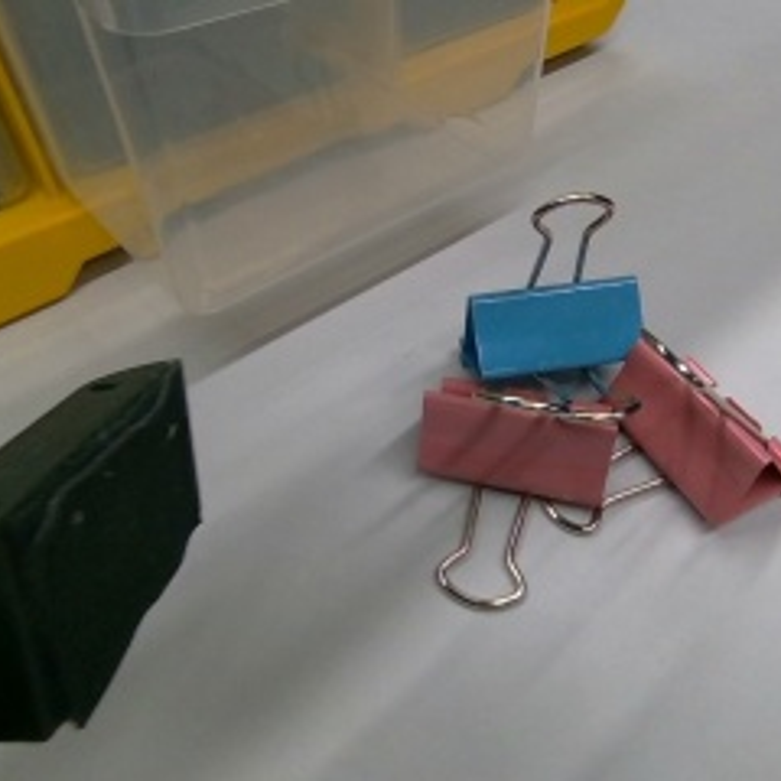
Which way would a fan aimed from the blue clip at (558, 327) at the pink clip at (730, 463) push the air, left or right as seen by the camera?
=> right
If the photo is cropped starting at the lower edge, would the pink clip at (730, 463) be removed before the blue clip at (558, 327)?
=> yes
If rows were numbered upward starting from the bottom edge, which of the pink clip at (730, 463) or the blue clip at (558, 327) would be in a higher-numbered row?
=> the blue clip
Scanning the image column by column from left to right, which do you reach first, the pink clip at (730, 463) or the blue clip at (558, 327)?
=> the blue clip
